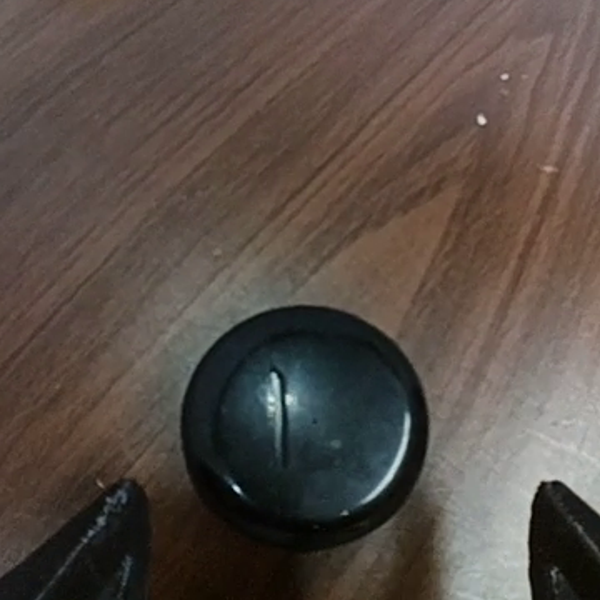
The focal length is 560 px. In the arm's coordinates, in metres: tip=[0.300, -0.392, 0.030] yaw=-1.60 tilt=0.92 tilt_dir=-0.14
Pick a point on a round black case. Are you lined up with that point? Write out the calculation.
Round black case: pixel (305, 425)
Spot straight below the gripper: (340, 516)
Gap right in the picture ≈ -0.006 m
Gap up in the picture ≈ 0.017 m
Picture right, in the arm's axes = (cos(yaw), sin(yaw)) = (cos(-1.60), sin(-1.60)) = (-0.029, -1.000)
Picture up, in the arm's axes = (-sin(yaw), cos(yaw)) = (1.000, -0.029)
Move = gap right · picture right + gap up · picture up = -0.006 · (-0.029, -1.000) + 0.017 · (1.000, -0.029) = (0.017, 0.006) m
Target = tip + move = (0.300, -0.392) + (0.017, 0.006) = (0.317, -0.386) m
Distance to move = √(0.017² + 0.006²) = 0.018 m
Lined up (within 0.02 m)? 0.018 < 0.02, so yes
